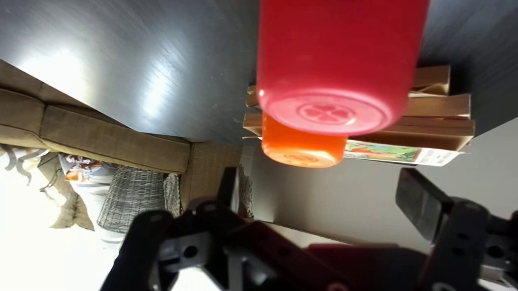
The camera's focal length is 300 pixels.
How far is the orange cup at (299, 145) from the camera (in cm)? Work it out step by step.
Real size ≈ 5.6 cm
Opposite edges: (262, 134), (342, 158)
Apparent size = √((342 − 262)² + (158 − 134)²) = 84 px
Distance = focal length × real size ÷ apparent size = 300 × 5.6 ÷ 84 = 20.0 cm
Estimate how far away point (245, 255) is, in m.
0.09
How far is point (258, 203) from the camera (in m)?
1.50
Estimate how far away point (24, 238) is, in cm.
154.1
